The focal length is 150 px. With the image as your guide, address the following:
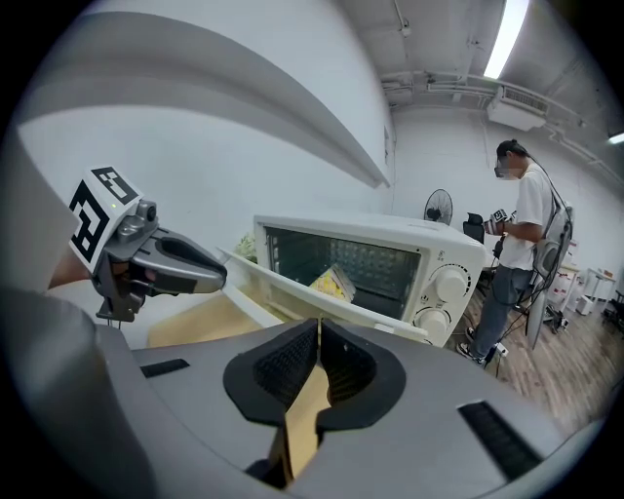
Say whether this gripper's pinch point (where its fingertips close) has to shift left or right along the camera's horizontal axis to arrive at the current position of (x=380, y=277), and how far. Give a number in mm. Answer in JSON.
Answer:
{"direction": "right", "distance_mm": 209}

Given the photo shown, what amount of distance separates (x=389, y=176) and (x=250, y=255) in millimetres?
2465

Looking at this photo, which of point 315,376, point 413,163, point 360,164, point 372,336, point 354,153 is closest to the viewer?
point 372,336

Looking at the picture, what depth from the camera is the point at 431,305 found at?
16.1 centimetres

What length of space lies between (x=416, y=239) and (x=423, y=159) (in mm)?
2981

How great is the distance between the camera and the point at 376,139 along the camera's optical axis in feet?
4.034

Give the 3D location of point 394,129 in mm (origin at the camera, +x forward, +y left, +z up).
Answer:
(2164, -1472, 2272)

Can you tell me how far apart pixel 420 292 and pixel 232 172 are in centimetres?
57.0

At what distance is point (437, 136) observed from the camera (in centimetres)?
176.8

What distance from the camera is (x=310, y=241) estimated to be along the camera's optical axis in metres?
0.486

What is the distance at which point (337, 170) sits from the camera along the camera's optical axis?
988 mm

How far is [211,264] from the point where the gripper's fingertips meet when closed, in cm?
14.5

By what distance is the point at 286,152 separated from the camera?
0.579m

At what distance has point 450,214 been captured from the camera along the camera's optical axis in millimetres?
1835

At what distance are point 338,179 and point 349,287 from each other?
921mm

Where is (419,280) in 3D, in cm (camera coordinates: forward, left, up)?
(17.1, -13.6, -4.3)

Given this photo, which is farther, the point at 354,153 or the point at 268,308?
the point at 354,153

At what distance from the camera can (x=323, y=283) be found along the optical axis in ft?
0.992

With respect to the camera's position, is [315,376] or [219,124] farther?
[219,124]

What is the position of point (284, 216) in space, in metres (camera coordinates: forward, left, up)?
(0.274, 0.063, 0.060)

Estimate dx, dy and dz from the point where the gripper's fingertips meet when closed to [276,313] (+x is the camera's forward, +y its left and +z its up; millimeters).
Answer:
(287, 109, -134)

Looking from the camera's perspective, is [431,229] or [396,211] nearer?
[431,229]

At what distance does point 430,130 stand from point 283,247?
129.45 inches

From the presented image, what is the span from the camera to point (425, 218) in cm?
203.0

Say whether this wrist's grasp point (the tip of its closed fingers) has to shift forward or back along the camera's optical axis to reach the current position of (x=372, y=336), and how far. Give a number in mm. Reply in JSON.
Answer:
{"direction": "back", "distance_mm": 31}

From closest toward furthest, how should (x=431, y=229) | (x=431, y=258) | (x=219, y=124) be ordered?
1. (x=431, y=258)
2. (x=431, y=229)
3. (x=219, y=124)

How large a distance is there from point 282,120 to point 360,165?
1048 millimetres
